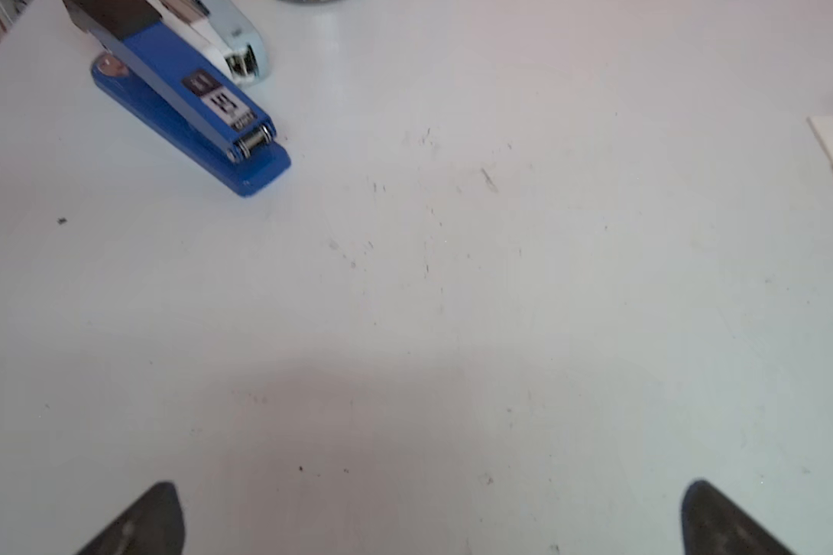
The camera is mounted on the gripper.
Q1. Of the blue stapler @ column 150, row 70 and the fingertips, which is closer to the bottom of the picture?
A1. the fingertips

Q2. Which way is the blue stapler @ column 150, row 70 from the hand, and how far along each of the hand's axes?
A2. 13.3 centimetres to the left, 3.7 centimetres up and 18.9 centimetres forward

